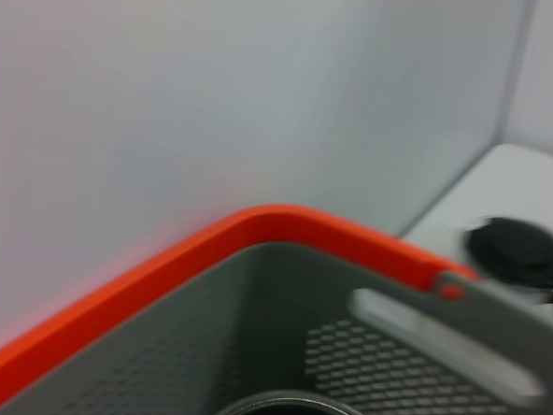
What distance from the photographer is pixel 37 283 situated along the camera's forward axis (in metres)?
0.27

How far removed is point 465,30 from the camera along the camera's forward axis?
0.56 m

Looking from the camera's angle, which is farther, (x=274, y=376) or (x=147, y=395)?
(x=274, y=376)

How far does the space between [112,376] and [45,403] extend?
1.56 inches

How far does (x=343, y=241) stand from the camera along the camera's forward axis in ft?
1.12

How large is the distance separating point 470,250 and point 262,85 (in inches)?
9.34

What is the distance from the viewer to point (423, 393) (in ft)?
1.17

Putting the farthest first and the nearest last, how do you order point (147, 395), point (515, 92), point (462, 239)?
1. point (515, 92)
2. point (462, 239)
3. point (147, 395)

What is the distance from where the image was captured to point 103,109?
0.872 ft

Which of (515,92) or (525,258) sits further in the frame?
(515,92)

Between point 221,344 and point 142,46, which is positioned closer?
point 142,46

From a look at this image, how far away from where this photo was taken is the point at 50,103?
244 mm

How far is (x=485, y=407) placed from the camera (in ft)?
1.09

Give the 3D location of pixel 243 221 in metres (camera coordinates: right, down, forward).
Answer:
(-0.021, 0.008, 0.355)

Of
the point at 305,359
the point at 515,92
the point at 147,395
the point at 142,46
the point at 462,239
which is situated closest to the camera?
the point at 142,46

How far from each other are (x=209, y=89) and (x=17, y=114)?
11.1 cm

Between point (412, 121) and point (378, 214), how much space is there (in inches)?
3.77

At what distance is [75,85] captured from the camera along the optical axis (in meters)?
0.25

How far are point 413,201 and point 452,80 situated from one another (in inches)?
5.23

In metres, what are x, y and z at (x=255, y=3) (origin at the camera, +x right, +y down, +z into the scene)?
(-0.012, -0.114, 0.319)

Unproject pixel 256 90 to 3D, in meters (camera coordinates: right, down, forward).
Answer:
(-0.012, -0.072, 0.347)

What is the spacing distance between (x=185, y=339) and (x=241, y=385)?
0.302 ft

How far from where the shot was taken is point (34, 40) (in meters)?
0.23
